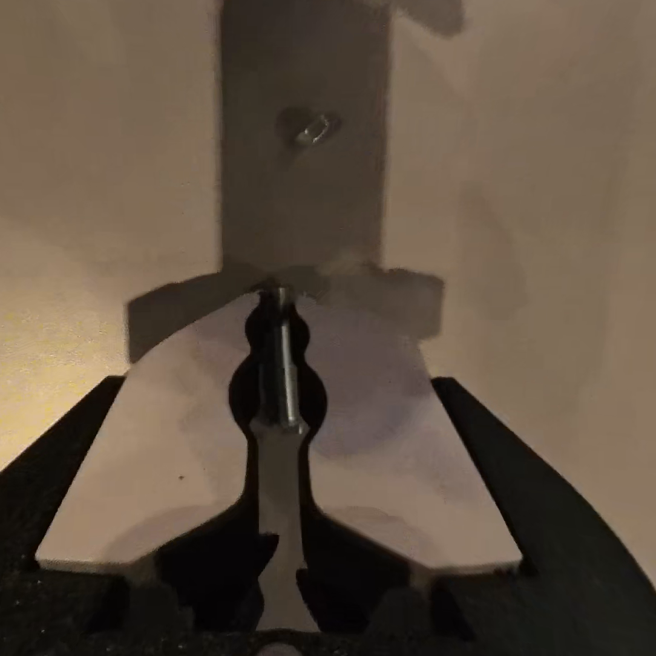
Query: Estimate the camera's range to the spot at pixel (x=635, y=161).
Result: Roughly 17.8 centimetres.
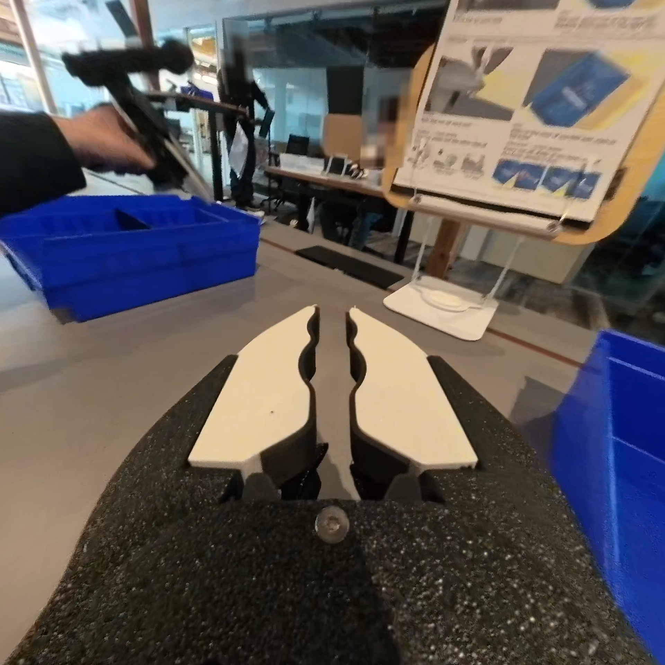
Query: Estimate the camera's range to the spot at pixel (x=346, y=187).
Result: Roughly 183.2 centimetres.
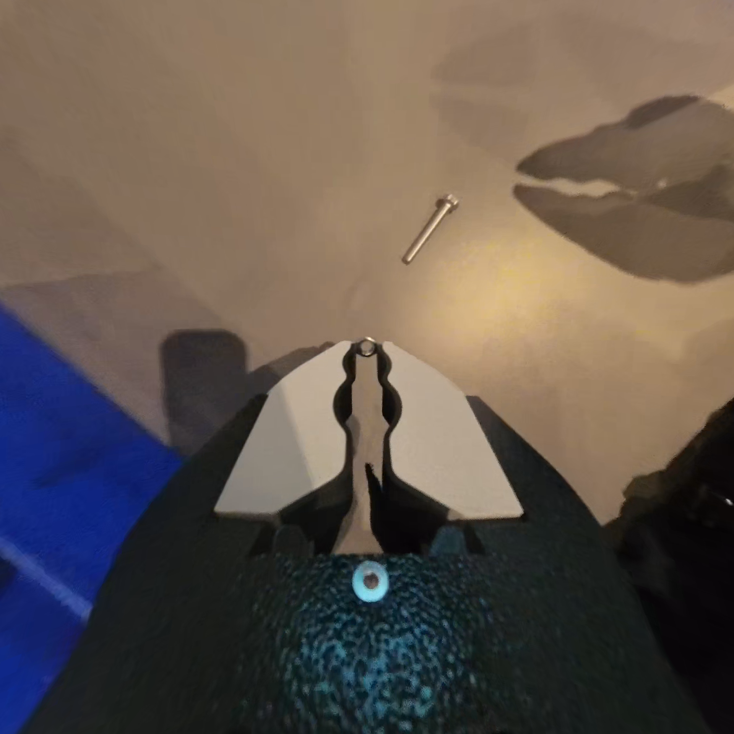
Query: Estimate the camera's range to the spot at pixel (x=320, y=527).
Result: Roughly 7.4 centimetres.
